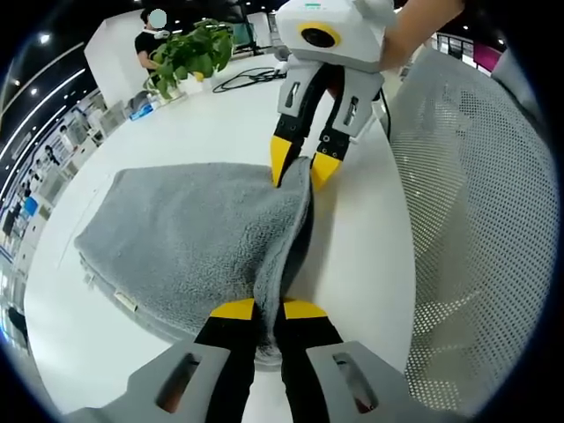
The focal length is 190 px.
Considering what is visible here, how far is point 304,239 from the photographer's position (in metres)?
0.145

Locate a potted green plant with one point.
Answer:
(189, 53)

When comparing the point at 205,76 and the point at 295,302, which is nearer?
the point at 295,302

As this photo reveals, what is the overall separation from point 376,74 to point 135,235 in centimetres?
27.2

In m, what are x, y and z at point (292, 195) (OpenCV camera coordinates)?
(0.014, -0.016, 0.158)

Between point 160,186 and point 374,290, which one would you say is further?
point 160,186

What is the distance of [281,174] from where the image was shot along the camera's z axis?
0.566 feet

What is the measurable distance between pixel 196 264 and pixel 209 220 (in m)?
0.041

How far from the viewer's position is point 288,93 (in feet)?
0.479

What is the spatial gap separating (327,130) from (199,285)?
0.155m

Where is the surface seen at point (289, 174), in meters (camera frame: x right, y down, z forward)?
(0.013, -0.036, 0.168)

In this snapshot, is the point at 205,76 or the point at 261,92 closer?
the point at 261,92

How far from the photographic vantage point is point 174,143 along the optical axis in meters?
0.308

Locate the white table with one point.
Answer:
[352, 255]

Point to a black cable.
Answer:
(247,79)

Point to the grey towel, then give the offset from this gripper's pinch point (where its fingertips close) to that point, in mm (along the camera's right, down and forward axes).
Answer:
[194,238], offset (-64, -31, 19)

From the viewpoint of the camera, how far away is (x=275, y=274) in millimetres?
110

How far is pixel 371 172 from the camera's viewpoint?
0.185 m

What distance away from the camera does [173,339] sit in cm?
10.5

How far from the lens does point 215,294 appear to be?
0.375 ft

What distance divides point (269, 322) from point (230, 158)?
206 millimetres
